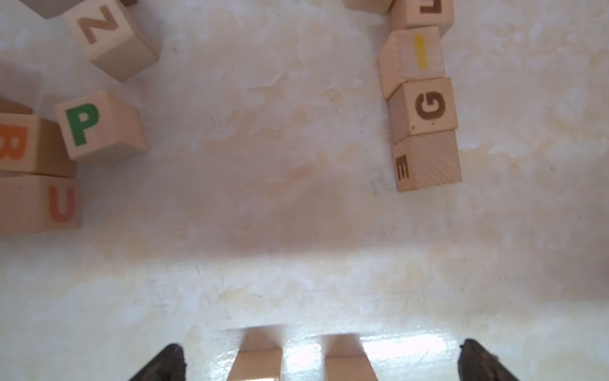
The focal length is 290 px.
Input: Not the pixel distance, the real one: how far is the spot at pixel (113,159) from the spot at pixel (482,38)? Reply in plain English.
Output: Measured in 3D, the distance from the spot at pixel (113,159) to the spot at pixel (482,38) is 25.8 centimetres.
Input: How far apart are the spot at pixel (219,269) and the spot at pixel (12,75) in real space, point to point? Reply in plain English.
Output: Measured in 3D, the distance from the spot at pixel (219,269) to the spot at pixel (12,75) is 17.7 centimetres.
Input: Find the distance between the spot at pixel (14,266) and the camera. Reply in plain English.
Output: The spot at pixel (14,266) has a depth from the camera of 18.9 centimetres.
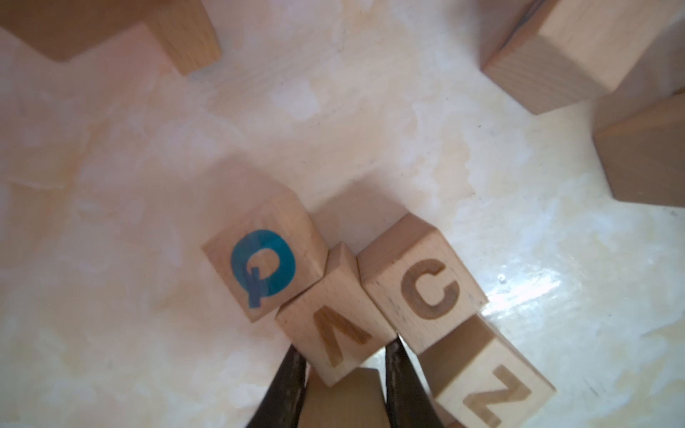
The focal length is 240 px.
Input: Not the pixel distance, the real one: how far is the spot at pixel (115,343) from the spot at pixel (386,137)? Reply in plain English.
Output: Measured in 3D, the distance from the spot at pixel (115,343) to the spot at pixel (386,137) is 15.6 centimetres.
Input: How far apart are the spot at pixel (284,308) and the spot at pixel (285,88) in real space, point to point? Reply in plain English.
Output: Measured in 3D, the distance from the spot at pixel (284,308) to the spot at pixel (285,88) is 8.0 centimetres.
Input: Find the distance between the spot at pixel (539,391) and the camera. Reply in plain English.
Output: The spot at pixel (539,391) has a depth from the camera of 8.0 centimetres.
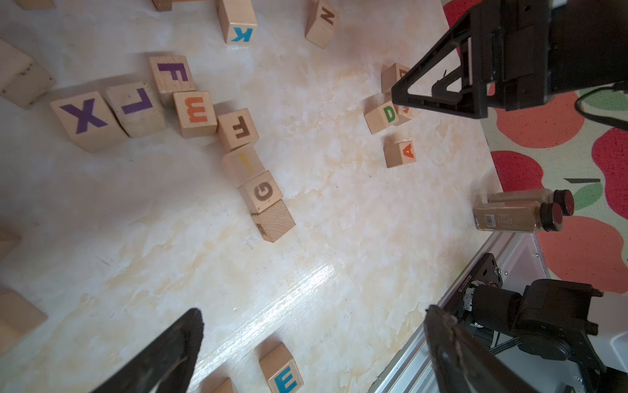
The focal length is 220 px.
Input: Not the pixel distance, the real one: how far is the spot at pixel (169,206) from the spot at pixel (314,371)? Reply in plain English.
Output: Measured in 3D, the distance from the spot at pixel (169,206) to the spot at pixel (314,371) is 22.8 centimetres.
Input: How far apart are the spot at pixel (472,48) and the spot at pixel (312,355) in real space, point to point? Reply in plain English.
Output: Measured in 3D, the distance from the spot at pixel (472,48) to the spot at pixel (312,355) is 30.8 centimetres.
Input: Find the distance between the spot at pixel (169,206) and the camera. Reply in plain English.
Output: The spot at pixel (169,206) has a depth from the camera of 20.1 centimetres.
